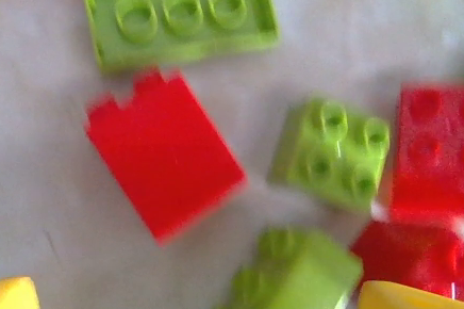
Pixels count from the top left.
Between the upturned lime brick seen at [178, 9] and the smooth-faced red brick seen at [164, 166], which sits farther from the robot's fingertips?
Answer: The upturned lime brick.
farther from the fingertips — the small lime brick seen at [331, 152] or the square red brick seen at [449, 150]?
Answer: The square red brick.
